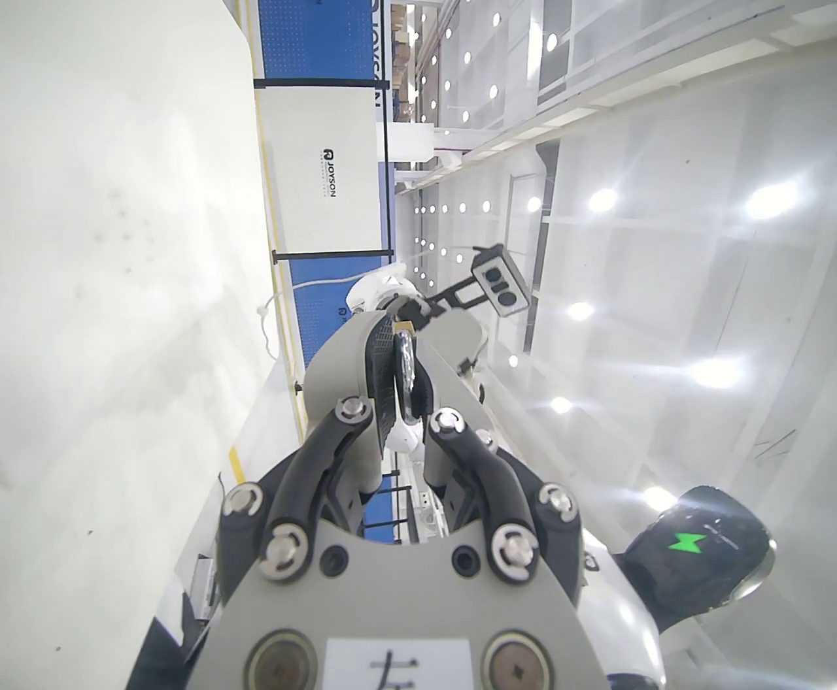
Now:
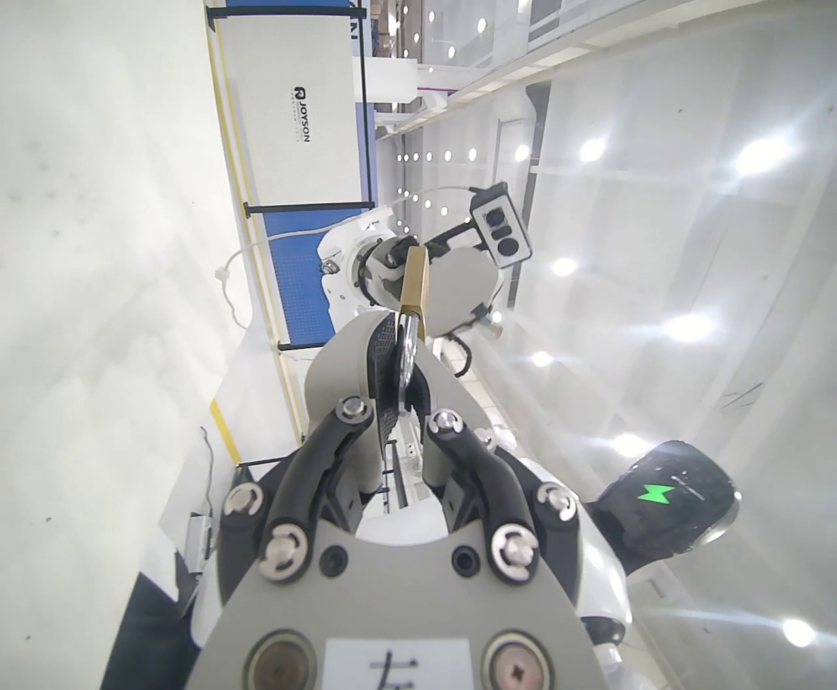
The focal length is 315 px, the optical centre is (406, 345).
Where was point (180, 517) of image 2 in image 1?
[188, 560]
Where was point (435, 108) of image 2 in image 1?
[451, 166]
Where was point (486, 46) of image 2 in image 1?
[498, 110]
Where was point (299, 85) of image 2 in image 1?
[327, 147]
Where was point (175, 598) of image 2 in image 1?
[180, 642]
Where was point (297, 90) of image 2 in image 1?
[325, 152]
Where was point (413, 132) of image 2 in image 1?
[430, 187]
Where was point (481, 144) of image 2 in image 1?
[494, 197]
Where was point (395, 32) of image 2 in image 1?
[414, 100]
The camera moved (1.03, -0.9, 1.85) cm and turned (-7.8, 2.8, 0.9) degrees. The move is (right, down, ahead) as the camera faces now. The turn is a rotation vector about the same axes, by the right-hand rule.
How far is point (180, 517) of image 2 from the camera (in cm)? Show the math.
Match in image 1: (188, 560)
Lens distortion: too large to triangulate
Estimated depth ≈ 140.8 cm
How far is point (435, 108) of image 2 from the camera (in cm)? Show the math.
Match in image 1: (451, 166)
Lens distortion: small
With the camera's turn undone = (451, 166) rotated by (7.8, -2.8, -0.9) degrees = (435, 105)
Shift in y = 105 − 108 = -3 px, too small to triangulate
Estimated depth ≈ 924.5 cm
